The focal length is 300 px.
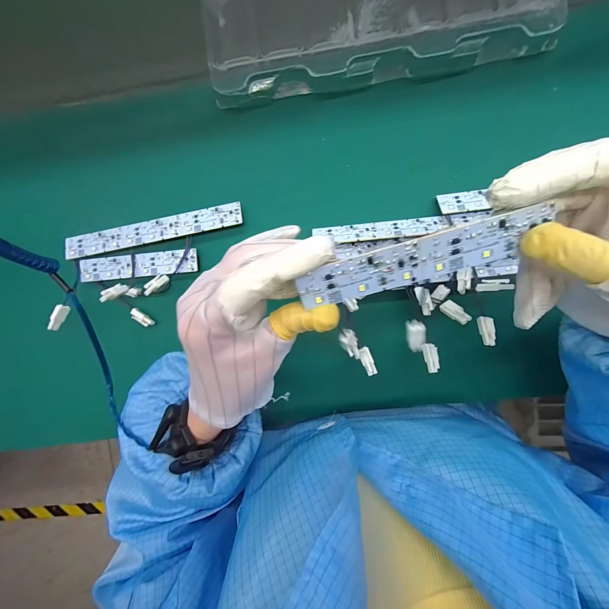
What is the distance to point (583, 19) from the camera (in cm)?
55.5

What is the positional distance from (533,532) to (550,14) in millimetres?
388

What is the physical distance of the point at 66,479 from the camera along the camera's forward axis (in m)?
1.56

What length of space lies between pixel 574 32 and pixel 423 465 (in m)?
0.85

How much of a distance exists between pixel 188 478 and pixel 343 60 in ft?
1.23

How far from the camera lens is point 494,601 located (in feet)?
0.46

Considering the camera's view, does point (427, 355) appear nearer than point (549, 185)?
No

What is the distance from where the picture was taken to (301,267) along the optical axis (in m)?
0.14

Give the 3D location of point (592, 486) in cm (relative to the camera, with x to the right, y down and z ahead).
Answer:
(26.6, 16.8, 27.5)

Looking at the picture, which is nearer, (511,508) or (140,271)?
(511,508)

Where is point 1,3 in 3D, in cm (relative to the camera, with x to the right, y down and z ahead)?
(-51.5, -51.1, 50.6)

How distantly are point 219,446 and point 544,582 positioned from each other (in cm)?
20.1

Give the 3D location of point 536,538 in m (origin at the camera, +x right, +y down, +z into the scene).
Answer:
(0.122, 0.124, 0.157)

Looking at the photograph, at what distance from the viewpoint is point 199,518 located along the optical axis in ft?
0.91

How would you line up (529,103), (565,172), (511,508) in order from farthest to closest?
(529,103)
(511,508)
(565,172)

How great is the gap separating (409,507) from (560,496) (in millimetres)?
108

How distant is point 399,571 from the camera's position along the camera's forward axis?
16.4 centimetres

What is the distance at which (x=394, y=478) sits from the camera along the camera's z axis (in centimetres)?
19.2

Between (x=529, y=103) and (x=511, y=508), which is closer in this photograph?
(x=511, y=508)

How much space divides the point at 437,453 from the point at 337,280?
14.7cm

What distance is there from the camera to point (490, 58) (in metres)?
0.28

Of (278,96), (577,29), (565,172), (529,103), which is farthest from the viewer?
(529,103)

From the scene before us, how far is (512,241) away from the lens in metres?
0.15
